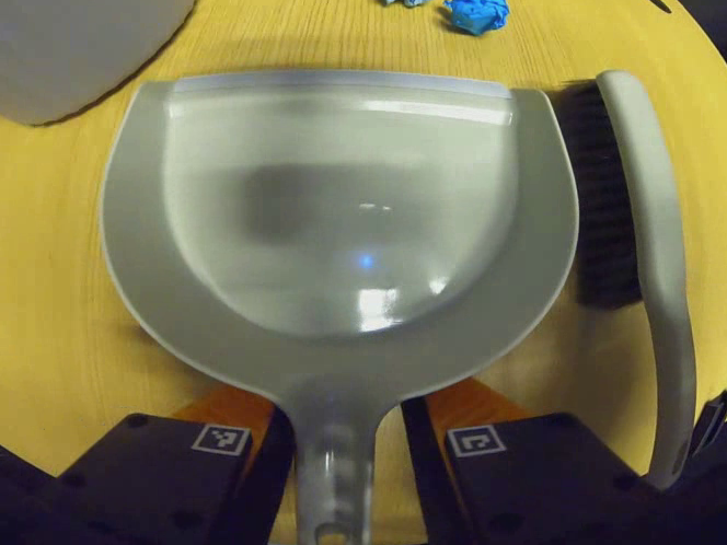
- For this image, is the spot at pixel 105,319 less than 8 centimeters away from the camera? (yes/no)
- no
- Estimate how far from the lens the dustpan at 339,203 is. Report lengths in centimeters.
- 14.3 centimeters
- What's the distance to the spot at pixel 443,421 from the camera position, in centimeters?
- 8.9 centimeters
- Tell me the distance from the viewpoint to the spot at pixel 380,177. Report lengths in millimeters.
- 143 millimeters
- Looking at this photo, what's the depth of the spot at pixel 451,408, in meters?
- 0.097 meters
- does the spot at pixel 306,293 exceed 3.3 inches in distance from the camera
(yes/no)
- yes
